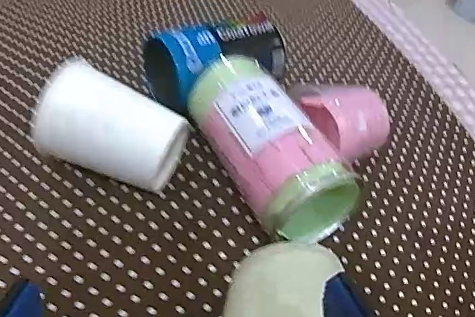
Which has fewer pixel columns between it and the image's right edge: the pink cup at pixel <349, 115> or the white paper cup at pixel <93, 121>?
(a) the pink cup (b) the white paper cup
(a) the pink cup
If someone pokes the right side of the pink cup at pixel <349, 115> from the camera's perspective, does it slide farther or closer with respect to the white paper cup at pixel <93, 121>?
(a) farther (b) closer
(b) closer
